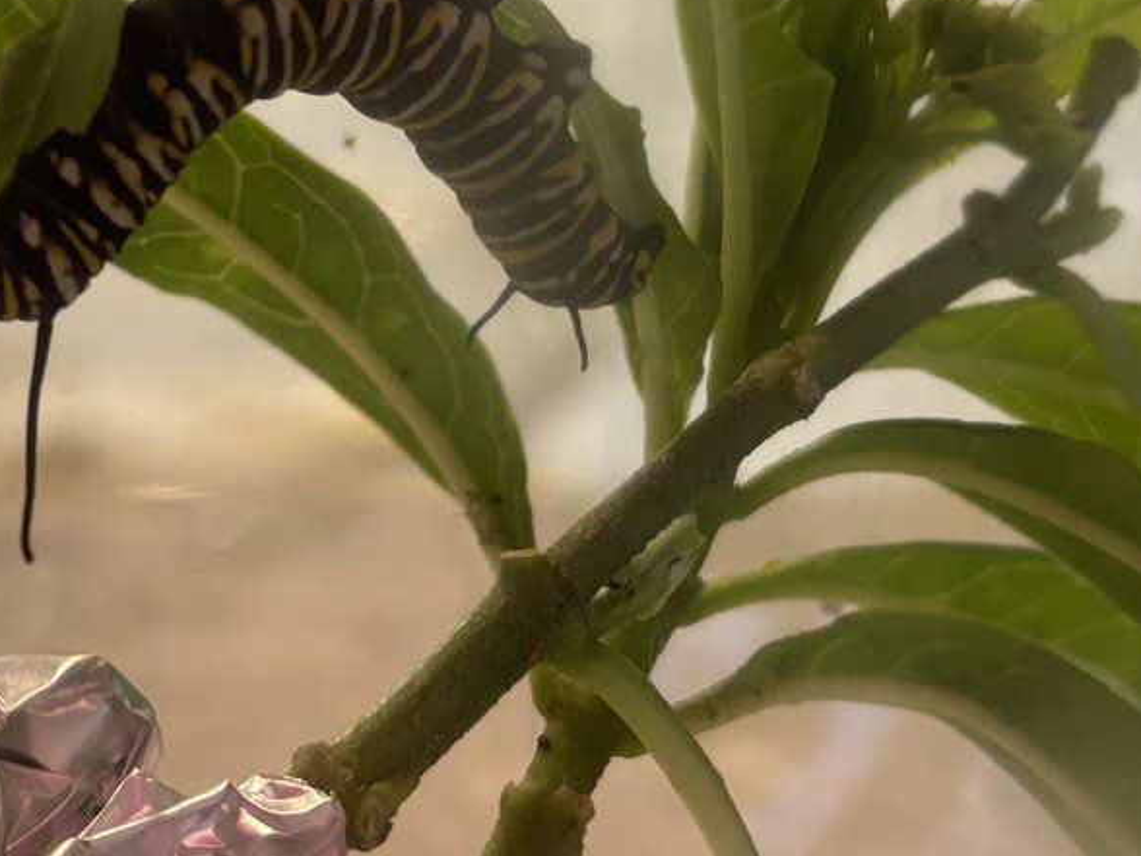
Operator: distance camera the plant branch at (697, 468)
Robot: Approx. 9.4 cm
